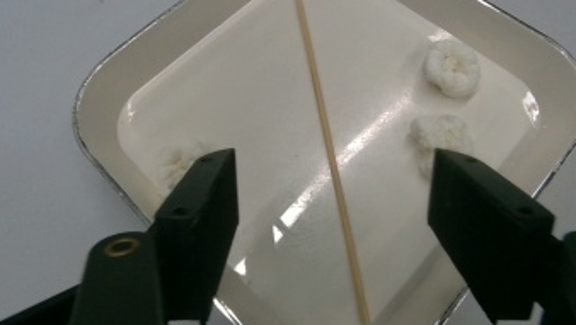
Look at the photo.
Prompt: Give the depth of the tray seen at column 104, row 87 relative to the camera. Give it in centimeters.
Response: Approximately 14.6 cm

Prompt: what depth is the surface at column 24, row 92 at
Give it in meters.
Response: Approximately 0.164 m

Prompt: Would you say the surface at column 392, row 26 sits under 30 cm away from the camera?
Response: Yes

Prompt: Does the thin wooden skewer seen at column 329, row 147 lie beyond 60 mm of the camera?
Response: Yes

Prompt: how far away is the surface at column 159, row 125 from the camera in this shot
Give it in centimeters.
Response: Approximately 15.2 cm

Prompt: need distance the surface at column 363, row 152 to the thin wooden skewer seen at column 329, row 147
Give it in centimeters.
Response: Approximately 1.3 cm

